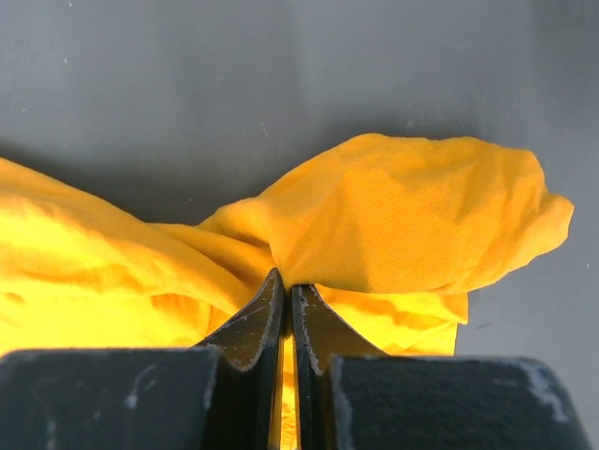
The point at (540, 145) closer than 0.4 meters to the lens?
Yes
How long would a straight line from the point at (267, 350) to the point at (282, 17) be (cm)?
16.4 centimeters
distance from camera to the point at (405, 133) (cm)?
19.0 centimeters
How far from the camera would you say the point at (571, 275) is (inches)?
7.8 inches
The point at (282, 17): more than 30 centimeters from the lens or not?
No
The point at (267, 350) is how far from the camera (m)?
0.075 meters
